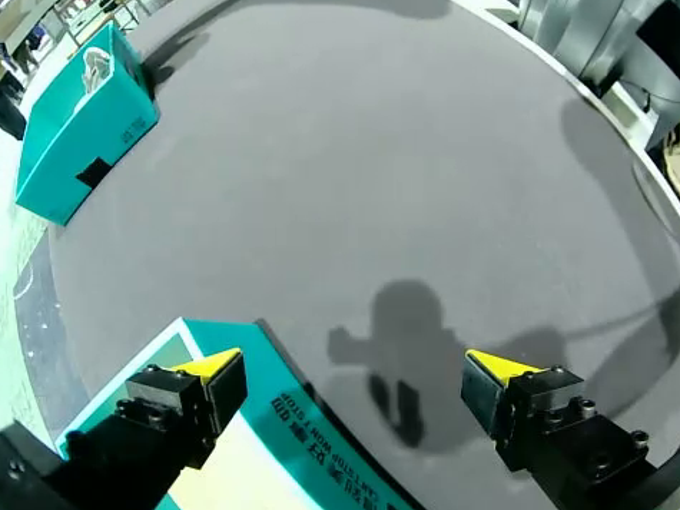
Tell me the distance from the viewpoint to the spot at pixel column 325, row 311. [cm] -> The spot at pixel column 325, row 311 sits about 31.8 centimetres away.
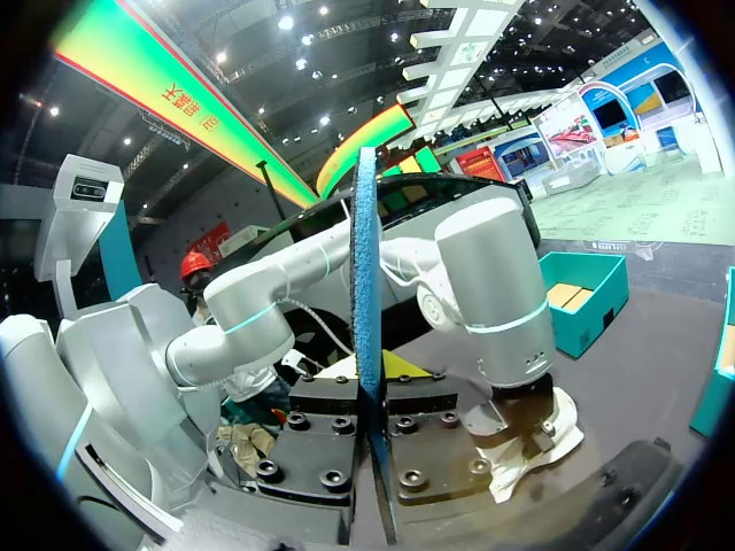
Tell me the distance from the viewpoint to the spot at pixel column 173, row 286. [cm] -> The spot at pixel column 173, row 286 sits about 560.6 centimetres away.
